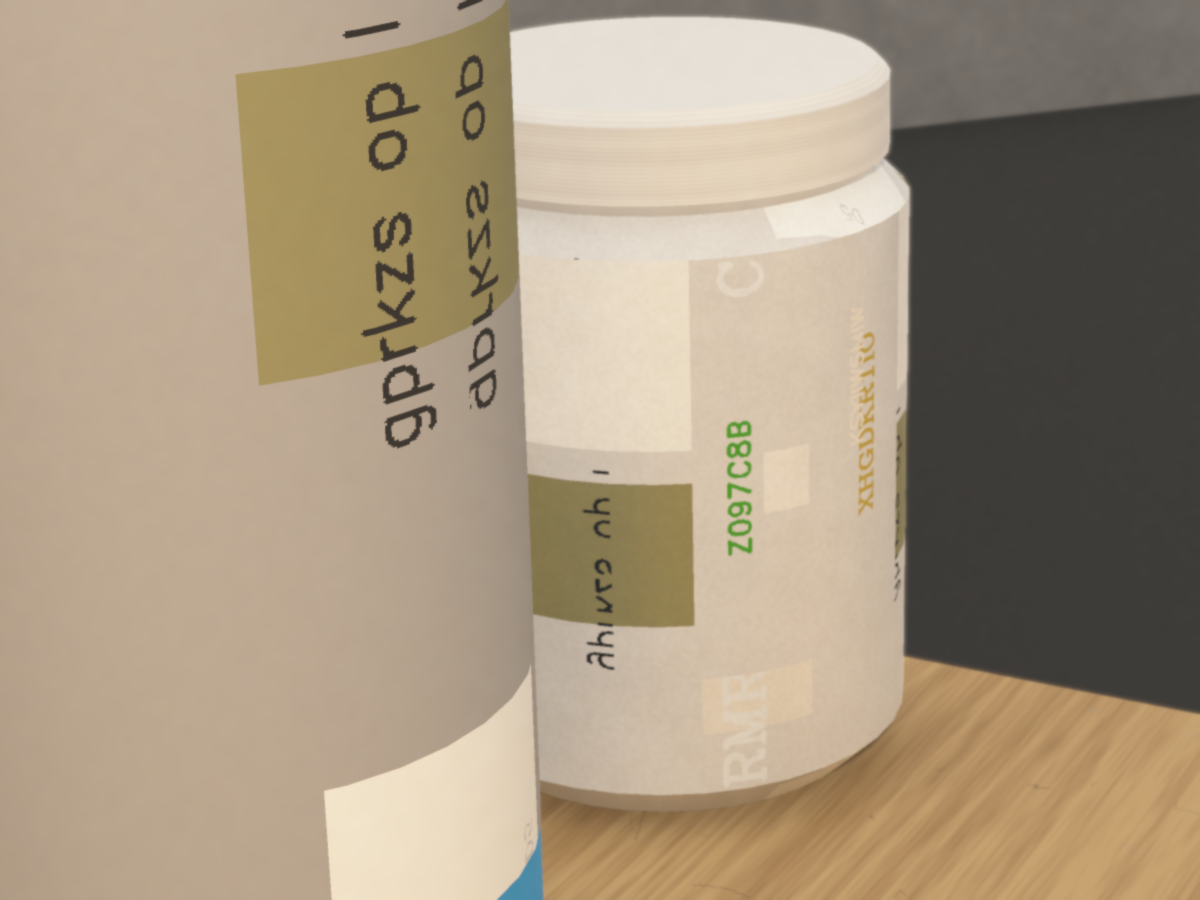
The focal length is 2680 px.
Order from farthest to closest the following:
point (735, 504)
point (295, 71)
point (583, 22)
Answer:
1. point (583, 22)
2. point (735, 504)
3. point (295, 71)

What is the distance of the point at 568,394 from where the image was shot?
0.378 metres

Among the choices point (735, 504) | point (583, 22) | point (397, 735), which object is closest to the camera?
point (397, 735)

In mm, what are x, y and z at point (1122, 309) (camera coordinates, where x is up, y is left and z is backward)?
(167, -622, -3191)

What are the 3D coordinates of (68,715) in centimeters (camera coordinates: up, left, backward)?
(-2.7, 5.4, -27.3)

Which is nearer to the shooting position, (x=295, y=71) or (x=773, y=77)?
(x=295, y=71)

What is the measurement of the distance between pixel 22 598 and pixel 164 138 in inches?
1.99

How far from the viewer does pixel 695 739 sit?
0.394 meters

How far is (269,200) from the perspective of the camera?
257 mm

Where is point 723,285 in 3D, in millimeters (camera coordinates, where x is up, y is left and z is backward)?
(23, -17, -371)

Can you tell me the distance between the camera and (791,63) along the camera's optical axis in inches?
15.45

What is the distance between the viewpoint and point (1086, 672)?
7.382ft

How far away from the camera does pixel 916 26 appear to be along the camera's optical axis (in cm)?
402.9

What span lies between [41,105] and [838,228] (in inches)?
6.06

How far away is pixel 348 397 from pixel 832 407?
0.132 m

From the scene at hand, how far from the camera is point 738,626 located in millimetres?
389

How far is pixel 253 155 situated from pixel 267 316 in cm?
1.6

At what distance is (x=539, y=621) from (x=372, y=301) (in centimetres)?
13.4

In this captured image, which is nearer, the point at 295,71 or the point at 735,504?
the point at 295,71

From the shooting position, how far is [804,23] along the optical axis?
396.5 cm

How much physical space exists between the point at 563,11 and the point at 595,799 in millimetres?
3496

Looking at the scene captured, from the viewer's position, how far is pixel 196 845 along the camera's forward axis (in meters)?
0.278
